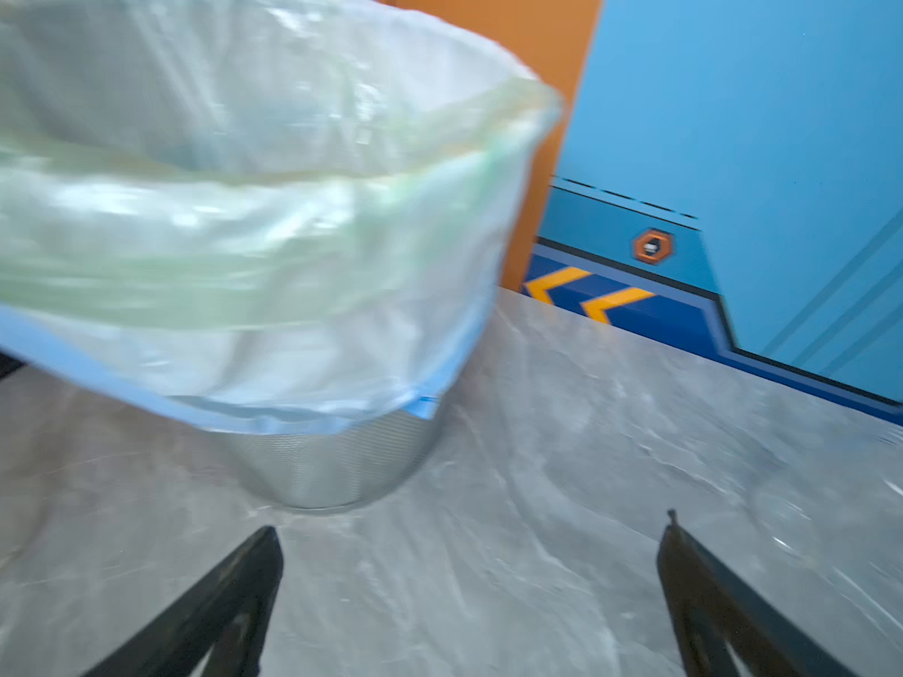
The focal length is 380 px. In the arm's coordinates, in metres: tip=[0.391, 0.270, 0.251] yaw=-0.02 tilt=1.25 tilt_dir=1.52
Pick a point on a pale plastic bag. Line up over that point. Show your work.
Pale plastic bag: pixel (230, 181)
Spot straight below the gripper: (430, 666)
Offset right in the image ≈ -0.069 m
Offset up in the image ≈ 0.063 m
Image right, in the arm's axes = (cos(yaw), sin(yaw)) = (cos(-0.02), sin(-0.02)) = (1.000, -0.020)
Image up, in the arm's axes = (-sin(yaw), cos(yaw)) = (0.020, 1.000)
Move = offset right × image right + offset up × image up = -0.069 × (1.000, -0.020) + 0.063 × (0.020, 1.000) = (-0.068, 0.064) m
Target = tip + move = (0.391, 0.270) + (-0.068, 0.064) = (0.323, 0.334) m
Length of the move = √((-0.068)² + 0.064²) = 0.093 m
Lined up before moving (within 0.02 m)? 0.093 ≥ 0.02, so no
